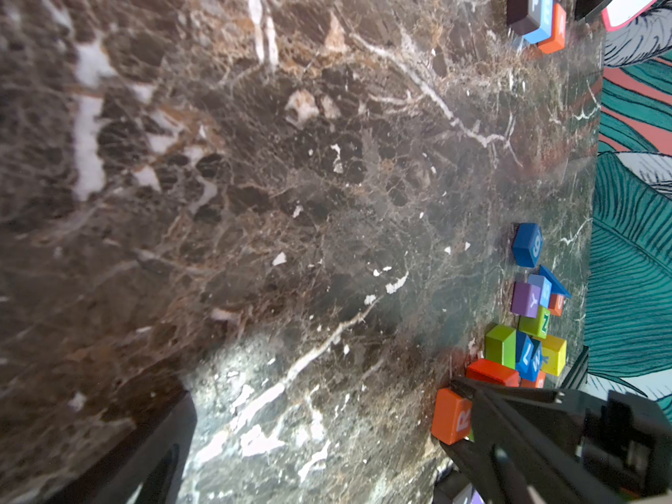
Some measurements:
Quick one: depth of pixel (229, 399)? 10.6 cm or so.
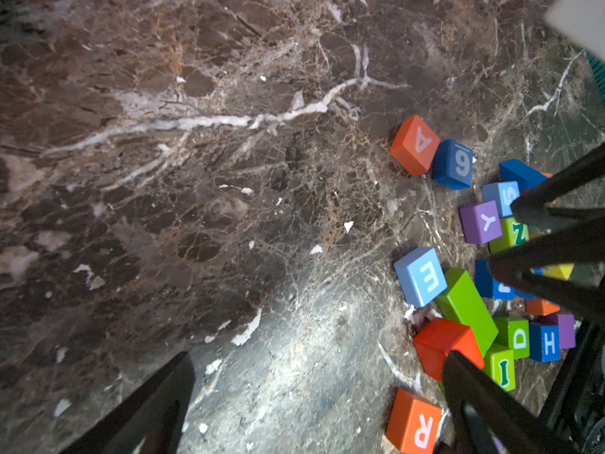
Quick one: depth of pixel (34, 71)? 11.7 cm or so.
